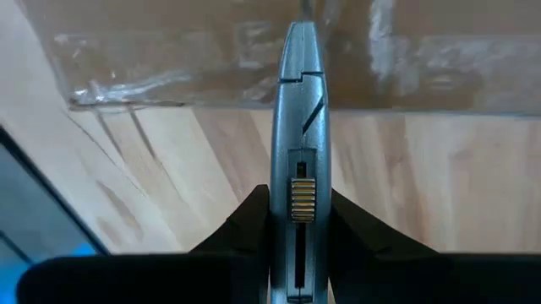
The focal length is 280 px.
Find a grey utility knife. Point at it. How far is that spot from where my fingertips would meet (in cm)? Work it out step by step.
Where the fingertips would meet: at (295, 198), depth: about 10.9 cm
Grey utility knife: at (301, 127), depth: about 7.9 cm
Ahead = object depth - fingertip depth = 7.9 - 10.9 = -3.0 cm
Right of the fingertips: about -0.1 cm
Down from the fingertips: about -2.6 cm
Total distance = sqrt(ahead^2 + right^2 + down^2) = sqrt((-3.0)^2 + (-0.1)^2 + (-2.6)^2) = 4.0 cm
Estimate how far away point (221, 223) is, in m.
0.271
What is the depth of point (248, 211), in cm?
8.0
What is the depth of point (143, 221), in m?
0.286
